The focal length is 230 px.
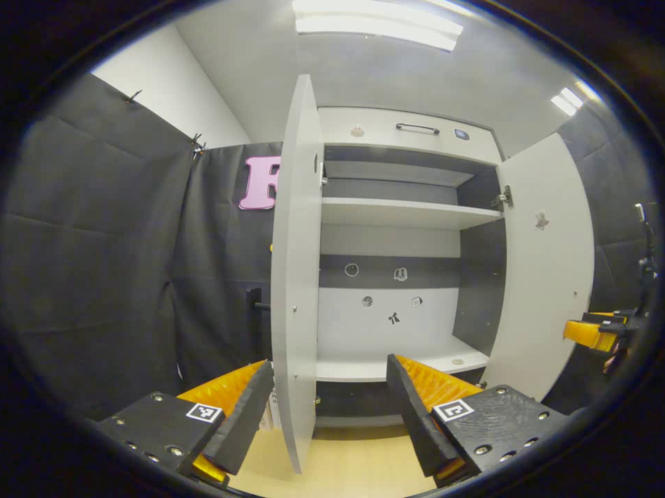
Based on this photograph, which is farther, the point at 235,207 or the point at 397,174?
the point at 235,207

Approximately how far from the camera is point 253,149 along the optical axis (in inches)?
40.59

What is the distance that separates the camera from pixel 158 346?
2.137ft

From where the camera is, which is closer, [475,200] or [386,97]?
[475,200]

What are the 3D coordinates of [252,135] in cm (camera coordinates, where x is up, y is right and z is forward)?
(166.9, -101.6, 236.9)

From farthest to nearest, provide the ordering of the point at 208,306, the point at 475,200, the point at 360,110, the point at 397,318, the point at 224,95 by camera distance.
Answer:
1. the point at 224,95
2. the point at 208,306
3. the point at 397,318
4. the point at 475,200
5. the point at 360,110

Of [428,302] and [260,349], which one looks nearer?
[428,302]

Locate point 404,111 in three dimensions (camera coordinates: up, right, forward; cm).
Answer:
(43.0, 19.9, 47.4)

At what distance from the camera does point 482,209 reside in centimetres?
47.9

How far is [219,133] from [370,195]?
185.5 cm

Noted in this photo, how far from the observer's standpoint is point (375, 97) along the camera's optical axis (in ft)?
5.54

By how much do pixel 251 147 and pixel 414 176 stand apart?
0.88 m

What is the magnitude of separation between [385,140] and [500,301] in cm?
58.3

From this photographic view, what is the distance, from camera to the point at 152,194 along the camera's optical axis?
0.73 m

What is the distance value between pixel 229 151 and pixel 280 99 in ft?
4.47

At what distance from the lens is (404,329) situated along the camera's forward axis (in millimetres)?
731

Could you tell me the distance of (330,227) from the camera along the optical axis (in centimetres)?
73.9

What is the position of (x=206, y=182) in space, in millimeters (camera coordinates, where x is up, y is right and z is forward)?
(397, -653, 969)

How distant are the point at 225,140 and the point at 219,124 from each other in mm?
201

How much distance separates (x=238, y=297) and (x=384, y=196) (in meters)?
0.77

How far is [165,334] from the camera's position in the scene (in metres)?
0.71

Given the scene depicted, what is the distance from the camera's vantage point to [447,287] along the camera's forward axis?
745 millimetres

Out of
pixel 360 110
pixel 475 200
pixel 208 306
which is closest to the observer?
pixel 360 110
